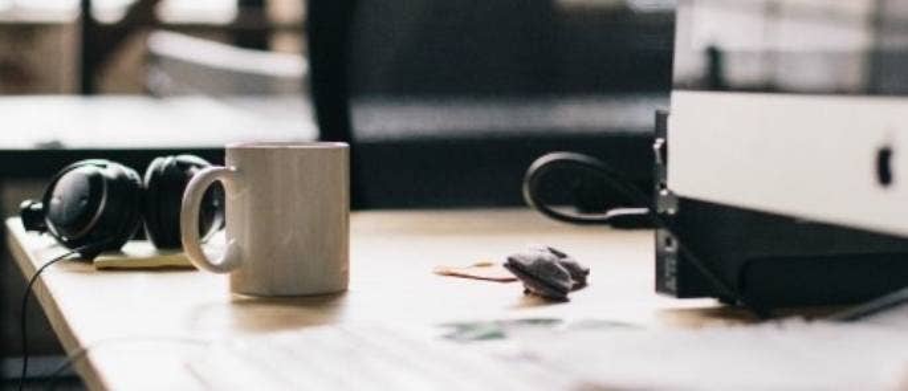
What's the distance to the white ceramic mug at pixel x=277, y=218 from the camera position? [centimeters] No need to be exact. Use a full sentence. The distance from the camera to the white ceramic mug at pixel x=277, y=218 is 156 cm.
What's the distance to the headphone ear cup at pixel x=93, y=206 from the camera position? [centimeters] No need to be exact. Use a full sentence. The distance from the camera to the headphone ear cup at pixel x=93, y=206 is 177 cm.
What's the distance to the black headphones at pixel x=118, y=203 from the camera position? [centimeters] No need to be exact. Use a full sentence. The distance from the camera to the black headphones at pixel x=118, y=203 is 178 cm.
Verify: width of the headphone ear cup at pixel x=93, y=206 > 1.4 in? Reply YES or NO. YES
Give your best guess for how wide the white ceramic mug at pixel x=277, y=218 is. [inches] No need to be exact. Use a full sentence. The breadth of the white ceramic mug at pixel x=277, y=218 is about 4 in.
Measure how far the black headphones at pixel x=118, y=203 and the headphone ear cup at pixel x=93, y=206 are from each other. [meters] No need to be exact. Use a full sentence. The headphone ear cup at pixel x=93, y=206 lies at a distance from the black headphones at pixel x=118, y=203 of about 0.02 m.
